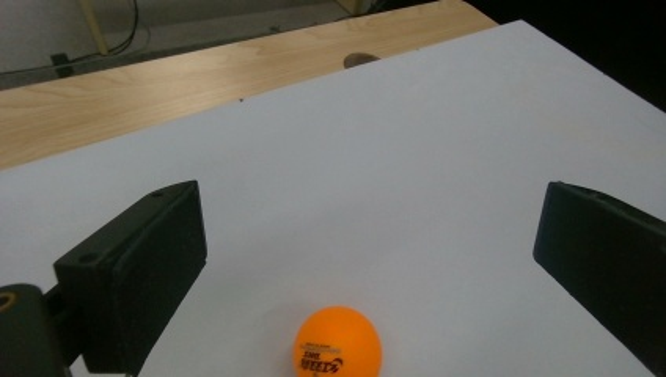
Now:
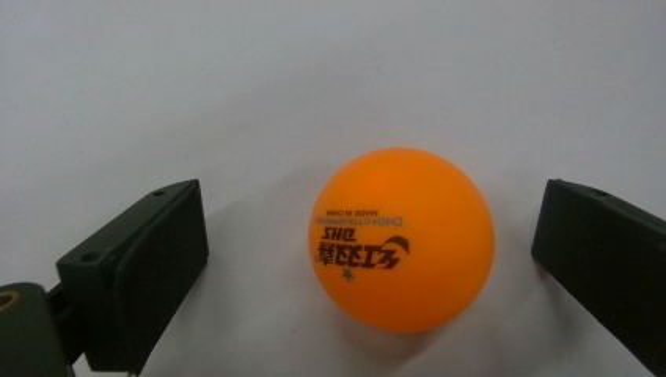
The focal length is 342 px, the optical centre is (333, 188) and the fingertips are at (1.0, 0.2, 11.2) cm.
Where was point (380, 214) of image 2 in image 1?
[331, 347]
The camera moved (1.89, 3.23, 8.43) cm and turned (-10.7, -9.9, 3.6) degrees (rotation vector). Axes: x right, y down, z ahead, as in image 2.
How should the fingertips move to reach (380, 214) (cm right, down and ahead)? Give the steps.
Match in image 1: (331, 347)
Lens distortion: small
Corrected for the turn = (331, 347) rotated by (10.7, 9.9, -3.6) degrees = (397, 275)
Parallax in y = 275 - 214 = 61 px
Pixels from centre = 275 - 188 = 87 px
Depth = (focal length * move down - pixels from centre * move ahead) / parallax = (342 * 3.23 - 87 * 8.43) / 61 = (1104.66 - 733.41) / 61 = 371.25 / 61 = 6.1 cm
Right of the camera = (x - centre x) * depth / focal length = (380 - 333) * 6.1 / 342 = 0.8 cm
Down from the camera = (y - centre y) * depth / focal length = (214 - 188) * 6.1 / 342 = 0.5 cm
From the fingertips = (right, down, depth) - fingertips = (0.8, 0.5, 6.1) - (1.0, 0.2, 11.2) = (-0.2, 0.3, -5.1) cm
If I closed now, would that point be between the fingertips? maybe
